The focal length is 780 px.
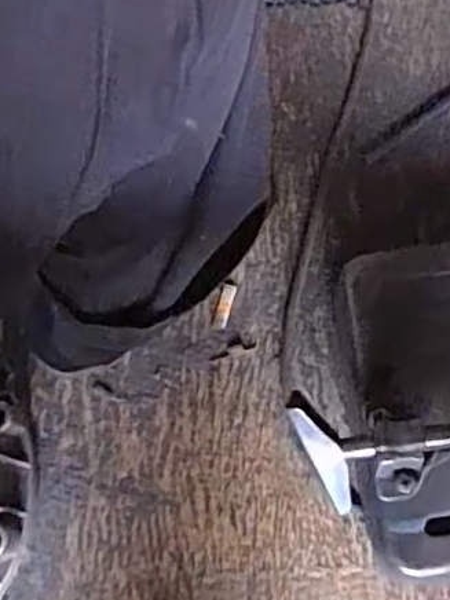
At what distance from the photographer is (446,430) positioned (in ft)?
1.779

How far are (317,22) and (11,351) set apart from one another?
1.448 ft

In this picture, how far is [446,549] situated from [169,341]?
29.2 centimetres

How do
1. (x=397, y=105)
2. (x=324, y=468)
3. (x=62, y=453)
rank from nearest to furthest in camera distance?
1. (x=324, y=468)
2. (x=62, y=453)
3. (x=397, y=105)

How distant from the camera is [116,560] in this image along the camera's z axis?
0.639m

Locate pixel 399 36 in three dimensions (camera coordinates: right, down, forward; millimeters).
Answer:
(178, -268, 777)

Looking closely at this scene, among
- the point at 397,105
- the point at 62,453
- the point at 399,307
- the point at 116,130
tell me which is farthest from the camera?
the point at 397,105

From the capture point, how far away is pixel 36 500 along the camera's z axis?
0.658m

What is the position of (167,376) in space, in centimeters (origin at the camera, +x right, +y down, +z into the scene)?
(-5.0, 6.7, 68.4)

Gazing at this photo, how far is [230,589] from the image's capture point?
61.8 cm

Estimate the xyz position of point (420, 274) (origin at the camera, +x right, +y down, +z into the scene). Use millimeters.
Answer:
(159, -21, 618)

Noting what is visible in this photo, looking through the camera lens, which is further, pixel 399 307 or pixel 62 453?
pixel 62 453

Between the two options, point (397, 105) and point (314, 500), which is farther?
point (397, 105)

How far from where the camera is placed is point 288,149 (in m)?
0.745

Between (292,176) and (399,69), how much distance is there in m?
0.163

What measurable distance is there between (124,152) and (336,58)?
458mm

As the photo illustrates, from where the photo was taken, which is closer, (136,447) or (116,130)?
(116,130)

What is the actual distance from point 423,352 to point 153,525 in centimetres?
26.1

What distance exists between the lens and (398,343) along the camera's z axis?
1.962 feet

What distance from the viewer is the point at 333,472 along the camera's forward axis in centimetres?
54.2

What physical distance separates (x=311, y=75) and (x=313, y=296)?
235 mm

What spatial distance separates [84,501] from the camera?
656 millimetres

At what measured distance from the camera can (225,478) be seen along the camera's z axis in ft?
2.129
